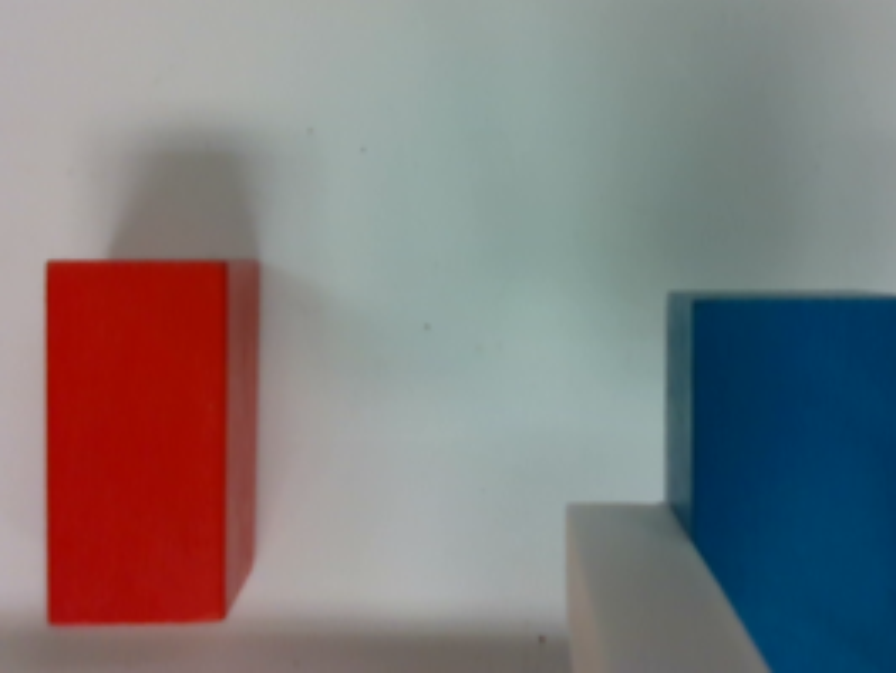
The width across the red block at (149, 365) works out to 0.033 metres.
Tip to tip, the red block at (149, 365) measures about 0.056 metres.
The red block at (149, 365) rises 0.028 metres from the table.
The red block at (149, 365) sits 0.162 metres from the camera.
